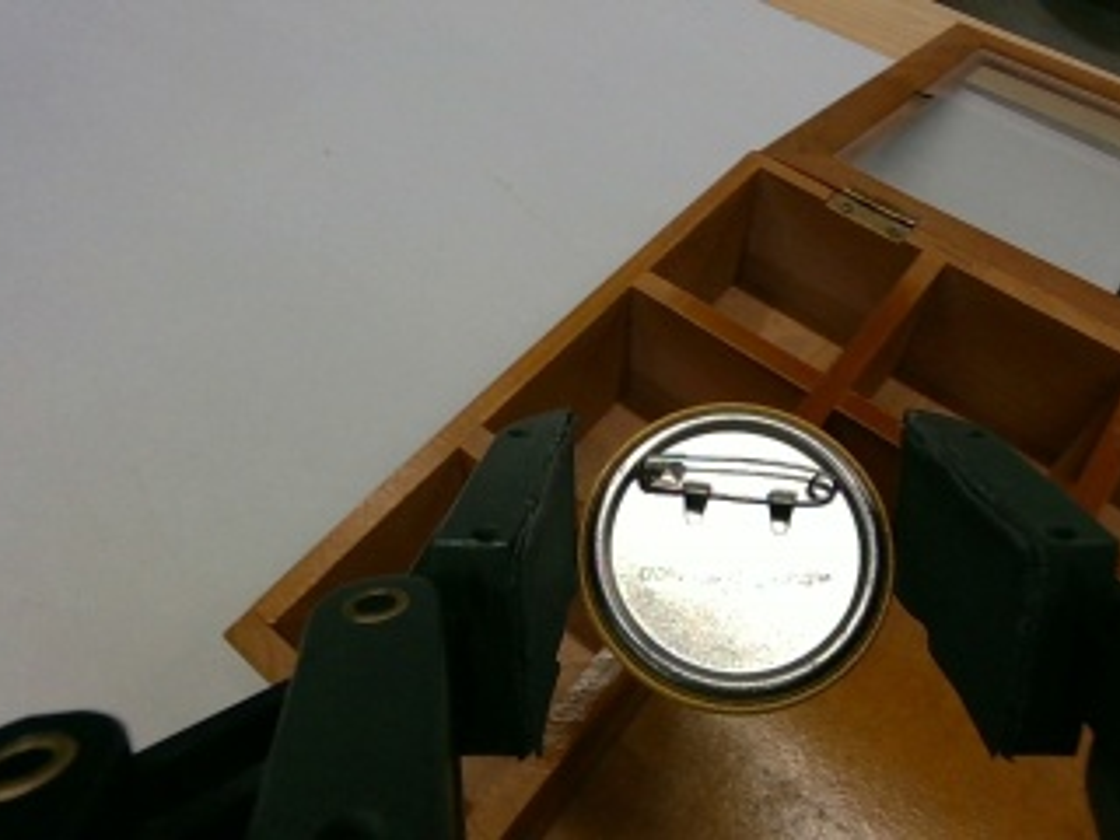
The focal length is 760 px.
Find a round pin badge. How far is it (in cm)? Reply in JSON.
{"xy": [736, 554], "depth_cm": 8.9}
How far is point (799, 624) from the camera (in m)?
0.085
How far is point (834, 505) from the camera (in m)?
0.091
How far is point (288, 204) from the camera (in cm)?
28.6
